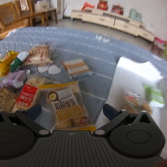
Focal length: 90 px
Q1. What's the 3D distance the spot at x=149, y=36 to the spot at x=81, y=48? Round it.
A1. Between the spot at x=149, y=36 and the spot at x=81, y=48, the distance is 101 inches.

Q2. Report the depth value at the spot at x=146, y=54. Round it.
A2. The spot at x=146, y=54 has a depth from the camera of 13 inches.

Q3. the camera and the spot at x=71, y=65 more than 20 inches apart? Write 1 for yes and 0 for no.
A3. 0

Q4. What is the depth separation between the spot at x=58, y=34 and the spot at x=4, y=14, the farther of the two? Round it.
A4. Seen from the camera, the spot at x=4, y=14 lies further off than the spot at x=58, y=34 by about 24 inches.

Q5. Which has more distance from the camera: the spot at x=93, y=10 or the spot at x=81, y=48?
A5. Between the spot at x=81, y=48 and the spot at x=93, y=10, the more distant from the lens is the spot at x=93, y=10.

Q6. What's the camera's distance to the spot at x=149, y=36? Round it.
A6. The spot at x=149, y=36 has a depth from the camera of 72 inches.

